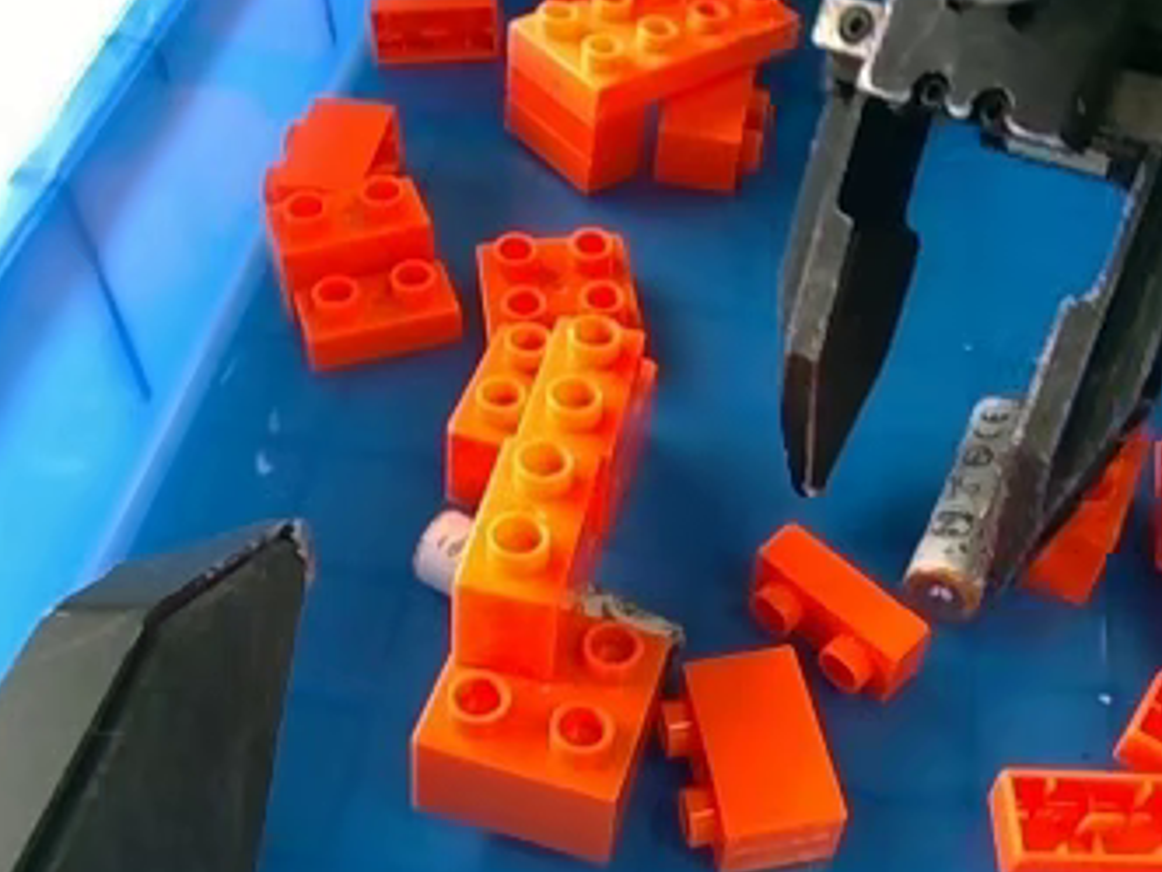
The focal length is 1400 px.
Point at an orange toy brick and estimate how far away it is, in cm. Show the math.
Location: (764, 803)
Endpoints: (730, 658), (774, 867)
Apparent size = √((774 − 730)² + (867 − 658)²) = 214 px
Real size ≈ 3.1 cm
Distance from the camera = focal length × real size / apparent size = 1400 × 3.1 / 214 = 20.3 cm
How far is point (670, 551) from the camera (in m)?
0.24
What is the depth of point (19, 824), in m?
0.06
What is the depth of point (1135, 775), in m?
0.20
